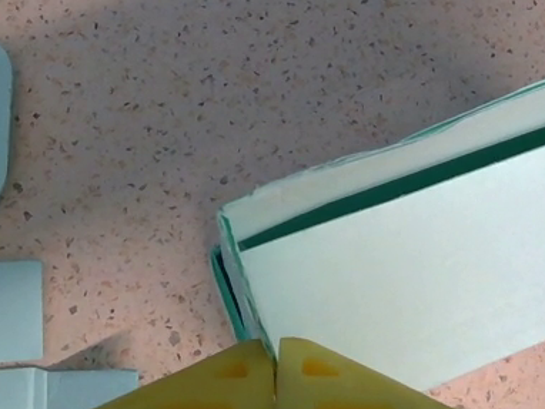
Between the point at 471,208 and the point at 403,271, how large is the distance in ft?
0.059

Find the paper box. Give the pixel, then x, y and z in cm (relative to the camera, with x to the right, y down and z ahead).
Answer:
(498, 254), at (4.6, 1.0, 11.5)

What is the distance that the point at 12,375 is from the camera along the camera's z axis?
7.94 inches

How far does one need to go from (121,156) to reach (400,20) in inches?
5.28

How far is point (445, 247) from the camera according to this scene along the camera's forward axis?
0.110 meters

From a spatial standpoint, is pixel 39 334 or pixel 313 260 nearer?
pixel 313 260

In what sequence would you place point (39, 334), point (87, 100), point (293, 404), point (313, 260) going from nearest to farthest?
point (293, 404) < point (313, 260) < point (39, 334) < point (87, 100)

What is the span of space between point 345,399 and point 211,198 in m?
0.154

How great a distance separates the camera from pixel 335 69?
23.5cm

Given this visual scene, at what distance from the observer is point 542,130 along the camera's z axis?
108 millimetres

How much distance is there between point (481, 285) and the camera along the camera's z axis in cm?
11.7

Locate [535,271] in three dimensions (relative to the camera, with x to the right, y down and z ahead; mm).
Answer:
(56, 14, 119)

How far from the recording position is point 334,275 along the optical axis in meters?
0.106

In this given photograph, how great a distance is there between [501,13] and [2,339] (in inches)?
9.73

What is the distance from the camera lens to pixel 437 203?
0.350ft

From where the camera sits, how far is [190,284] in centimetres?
21.4

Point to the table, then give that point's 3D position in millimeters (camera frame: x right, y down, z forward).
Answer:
[313, 12], at (18, -85, 239)

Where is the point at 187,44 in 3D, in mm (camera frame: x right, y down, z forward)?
(-36, -68, 231)

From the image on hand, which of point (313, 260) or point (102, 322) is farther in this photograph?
point (102, 322)
